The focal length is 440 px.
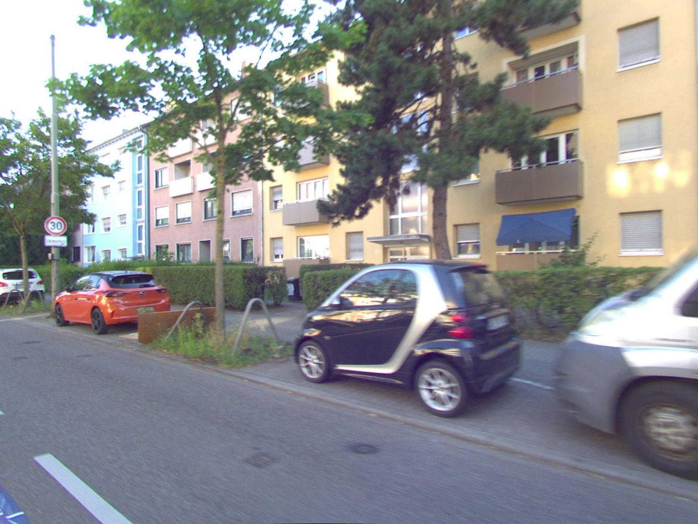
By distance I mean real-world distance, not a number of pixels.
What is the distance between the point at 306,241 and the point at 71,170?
1068cm

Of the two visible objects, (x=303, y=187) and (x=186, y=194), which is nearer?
(x=303, y=187)

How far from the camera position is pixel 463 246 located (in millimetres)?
17074

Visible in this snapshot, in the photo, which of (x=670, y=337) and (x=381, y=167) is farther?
(x=381, y=167)

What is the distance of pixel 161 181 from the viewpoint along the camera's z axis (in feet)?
105

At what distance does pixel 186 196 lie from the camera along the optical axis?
2912 centimetres

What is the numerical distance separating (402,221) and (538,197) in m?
6.09

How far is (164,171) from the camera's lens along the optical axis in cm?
3177

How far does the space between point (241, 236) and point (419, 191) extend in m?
11.7

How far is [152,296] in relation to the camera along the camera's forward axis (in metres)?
10.4

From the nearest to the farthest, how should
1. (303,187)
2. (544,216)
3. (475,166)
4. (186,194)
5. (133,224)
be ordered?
(475,166) → (544,216) → (303,187) → (186,194) → (133,224)

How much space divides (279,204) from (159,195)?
13.1 metres

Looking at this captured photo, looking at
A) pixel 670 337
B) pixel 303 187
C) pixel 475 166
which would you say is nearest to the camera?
pixel 670 337

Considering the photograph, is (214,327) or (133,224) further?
(133,224)

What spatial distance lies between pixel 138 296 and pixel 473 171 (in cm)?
807

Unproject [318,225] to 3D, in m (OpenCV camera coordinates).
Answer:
(-1.54, -1.75, 21.49)

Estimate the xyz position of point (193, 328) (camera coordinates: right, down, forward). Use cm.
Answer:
(-316, 132, 871)

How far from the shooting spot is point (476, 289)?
15.1ft

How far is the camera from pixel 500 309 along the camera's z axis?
4.77 meters

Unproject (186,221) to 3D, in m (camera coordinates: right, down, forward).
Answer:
(-11.37, -2.79, 29.93)

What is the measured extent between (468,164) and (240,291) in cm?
788

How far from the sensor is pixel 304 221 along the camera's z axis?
20.9 metres

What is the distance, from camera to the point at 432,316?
4.53 meters
